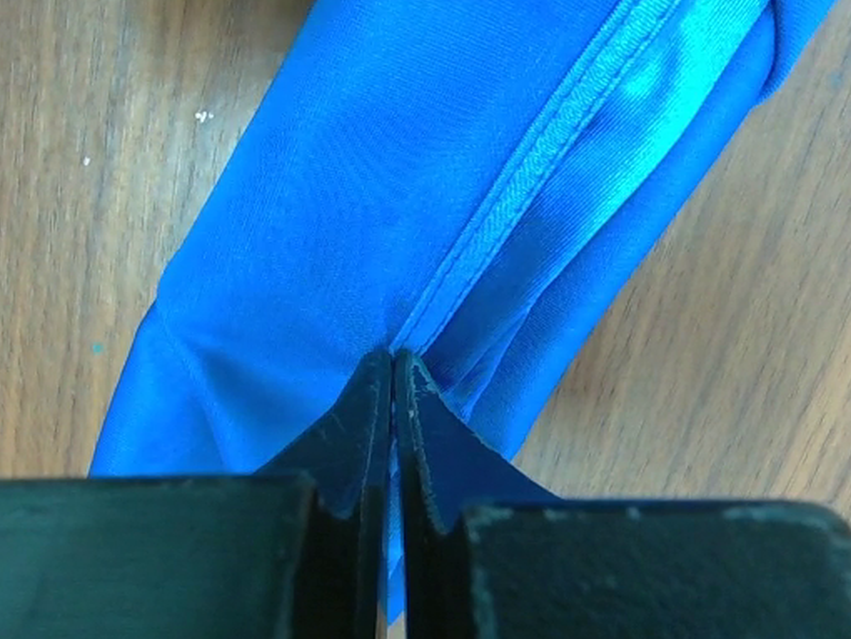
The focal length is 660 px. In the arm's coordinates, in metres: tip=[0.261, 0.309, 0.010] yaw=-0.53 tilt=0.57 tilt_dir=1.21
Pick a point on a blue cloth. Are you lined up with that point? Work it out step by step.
Blue cloth: at (526, 62)
Spot straight below the gripper: (397, 357)
Error right in the picture ≈ 0.025 m
Error up in the picture ≈ 0.066 m
Picture right, in the arm's axes = (cos(yaw), sin(yaw)) = (cos(-0.53), sin(-0.53)) = (0.863, -0.506)
Picture up, in the arm's axes = (-sin(yaw), cos(yaw)) = (0.506, 0.863)
Move = error right × picture right + error up × picture up = 0.025 × (0.863, -0.506) + 0.066 × (0.506, 0.863) = (0.055, 0.044) m
Goal = tip + move = (0.261, 0.309) + (0.055, 0.044) = (0.316, 0.353) m
Distance to move = √(0.055² + 0.044²) = 0.070 m
Lined up (within 0.02 m)? 0.070 ≥ 0.02, so no
